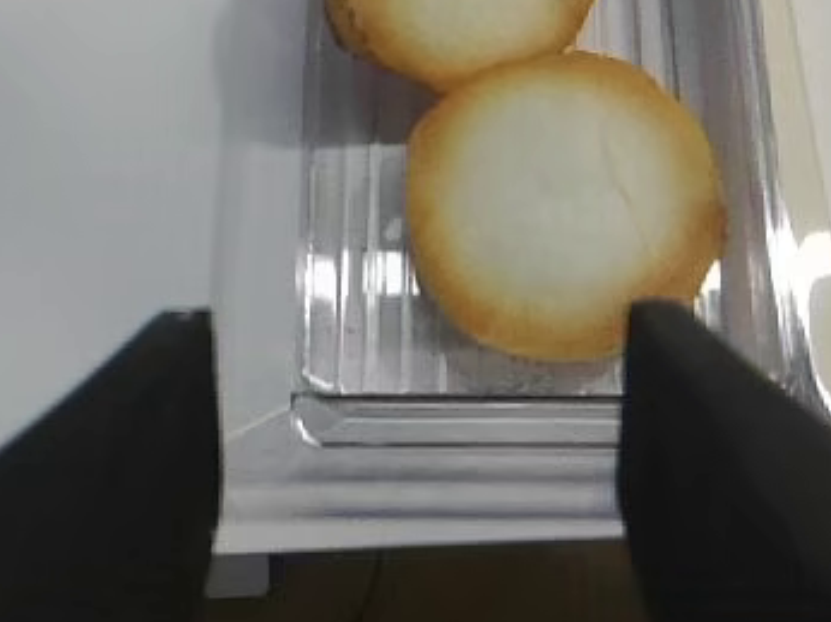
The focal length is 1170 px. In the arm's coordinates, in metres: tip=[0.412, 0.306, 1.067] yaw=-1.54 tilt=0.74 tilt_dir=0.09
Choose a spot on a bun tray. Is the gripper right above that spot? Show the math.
Bun tray: at (361, 219)
Where the gripper would land: (442, 547)
Offset right in the picture ≈ -0.025 m
Offset up in the picture ≈ 0.101 m
Picture right, in the arm's axes = (cos(yaw), sin(yaw)) = (cos(-1.54), sin(-1.54)) = (0.031, -1.000)
Picture up, in the arm's axes = (-sin(yaw), cos(yaw)) = (1.000, 0.031)
Move = offset right × picture right + offset up × picture up = -0.025 × (0.031, -1.000) + 0.101 × (1.000, 0.031) = (0.100, 0.028) m
New position = tip + move = (0.412, 0.306) + (0.100, 0.028) = (0.512, 0.334) m
Distance to move = √(0.100² + 0.028²) = 0.104 m
Lined up (within 0.02 m)? 0.104 ≥ 0.02, so no
